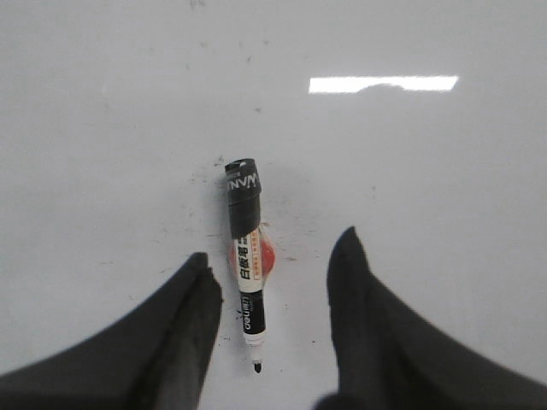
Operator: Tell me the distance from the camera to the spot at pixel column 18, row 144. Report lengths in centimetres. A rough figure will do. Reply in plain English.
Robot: Looking through the camera, the spot at pixel column 18, row 144 is about 27 centimeters away.
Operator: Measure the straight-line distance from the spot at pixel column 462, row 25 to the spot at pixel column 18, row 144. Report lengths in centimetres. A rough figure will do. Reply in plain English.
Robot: From the spot at pixel column 462, row 25 to the spot at pixel column 18, row 144 it is 29 centimeters.
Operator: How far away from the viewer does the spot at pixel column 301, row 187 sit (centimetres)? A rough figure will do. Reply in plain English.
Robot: The camera's distance to the spot at pixel column 301, row 187 comes out to 28 centimeters.
